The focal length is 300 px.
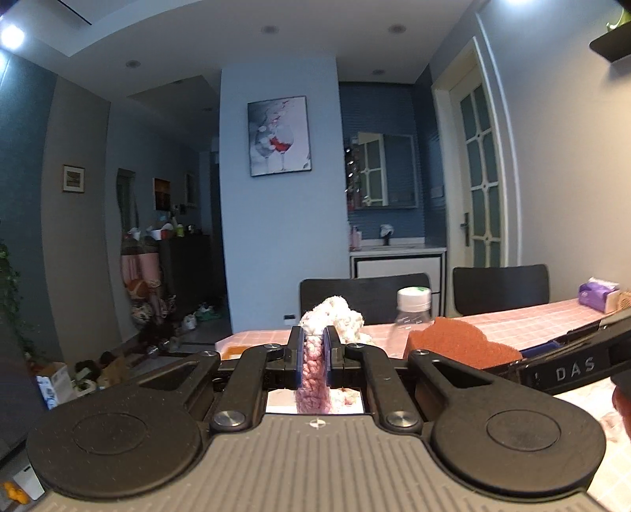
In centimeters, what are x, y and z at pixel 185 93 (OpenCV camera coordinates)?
(-126.6, -161.1, 226.7)

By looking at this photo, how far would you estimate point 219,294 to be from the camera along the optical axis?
3789 millimetres

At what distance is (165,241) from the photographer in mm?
2694

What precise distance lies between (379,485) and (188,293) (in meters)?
3.339

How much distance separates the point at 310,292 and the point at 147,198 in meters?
2.747

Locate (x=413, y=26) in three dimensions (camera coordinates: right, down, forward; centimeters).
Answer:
(63.9, -158.0, 141.5)

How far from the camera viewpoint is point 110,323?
205.0 centimetres

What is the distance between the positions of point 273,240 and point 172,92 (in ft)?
5.839

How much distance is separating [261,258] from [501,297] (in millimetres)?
1617

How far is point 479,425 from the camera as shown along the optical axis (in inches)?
2.05

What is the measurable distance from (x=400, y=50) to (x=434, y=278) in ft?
5.950

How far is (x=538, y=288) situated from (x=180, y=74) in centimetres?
273.2

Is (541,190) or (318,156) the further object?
(318,156)

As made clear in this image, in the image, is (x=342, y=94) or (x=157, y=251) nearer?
(x=342, y=94)

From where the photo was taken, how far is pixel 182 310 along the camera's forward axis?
2.894 m

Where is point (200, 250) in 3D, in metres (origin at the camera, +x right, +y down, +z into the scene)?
(-1.460, -0.149, 3.444)

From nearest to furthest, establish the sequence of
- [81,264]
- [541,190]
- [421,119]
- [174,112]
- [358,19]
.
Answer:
[541,190]
[358,19]
[81,264]
[421,119]
[174,112]

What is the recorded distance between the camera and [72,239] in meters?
1.645

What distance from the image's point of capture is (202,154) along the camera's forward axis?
13.207 ft

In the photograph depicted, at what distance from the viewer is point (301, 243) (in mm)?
2073

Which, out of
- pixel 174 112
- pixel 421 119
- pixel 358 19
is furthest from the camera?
pixel 174 112

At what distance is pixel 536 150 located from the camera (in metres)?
0.991
